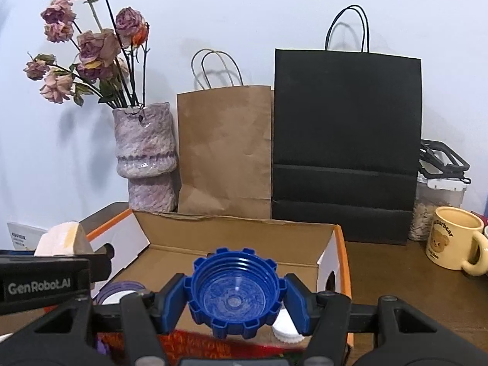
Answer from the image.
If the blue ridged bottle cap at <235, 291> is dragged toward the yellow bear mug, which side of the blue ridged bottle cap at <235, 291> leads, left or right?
Right
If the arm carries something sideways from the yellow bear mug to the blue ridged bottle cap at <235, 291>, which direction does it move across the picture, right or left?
Left
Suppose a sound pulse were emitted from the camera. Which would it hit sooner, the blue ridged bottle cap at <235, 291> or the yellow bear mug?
The blue ridged bottle cap
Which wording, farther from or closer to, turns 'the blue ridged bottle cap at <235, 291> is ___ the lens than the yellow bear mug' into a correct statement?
Closer to
